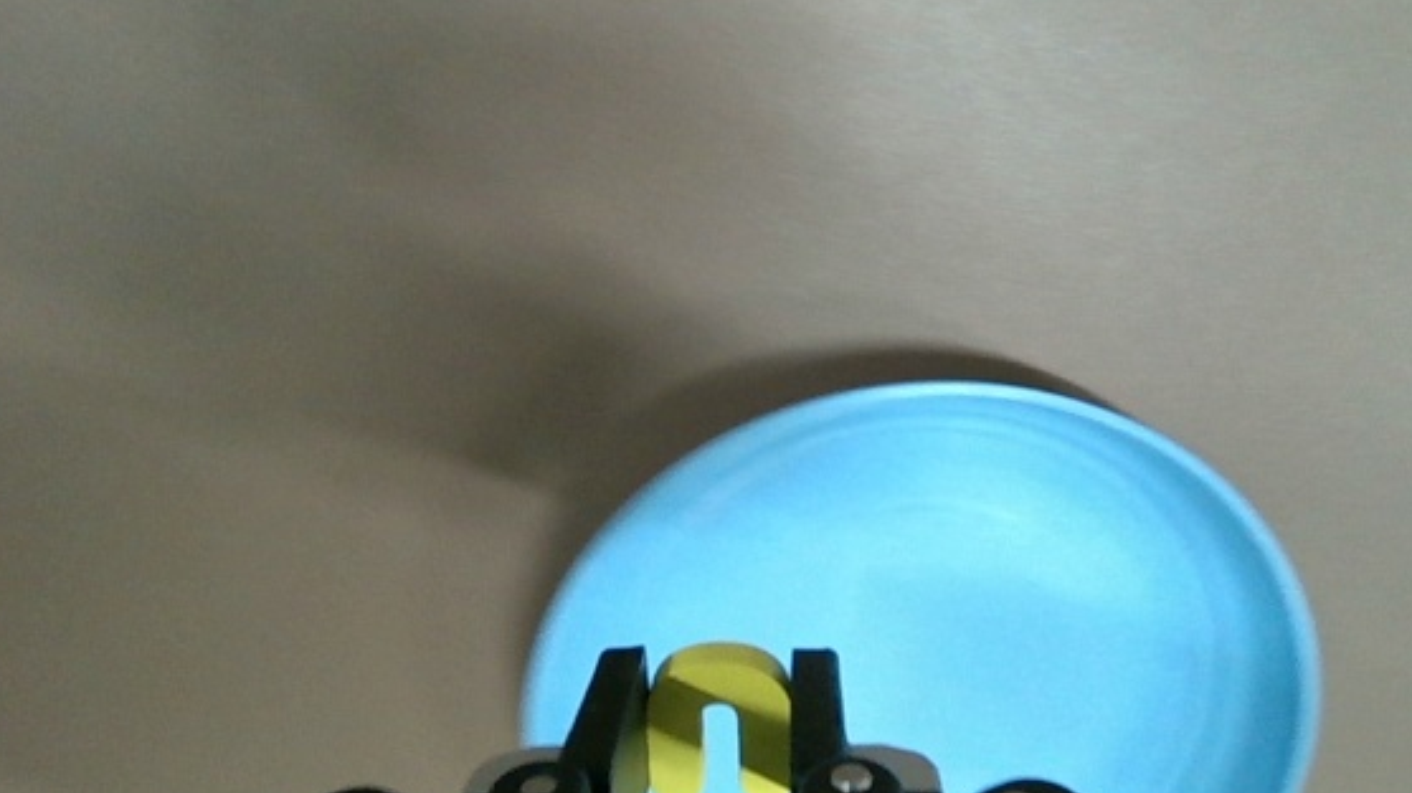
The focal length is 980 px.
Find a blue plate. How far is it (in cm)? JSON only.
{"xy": [1050, 601], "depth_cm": 25.0}
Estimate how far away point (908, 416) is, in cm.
22.7
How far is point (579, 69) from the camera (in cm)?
21.4
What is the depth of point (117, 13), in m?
0.208
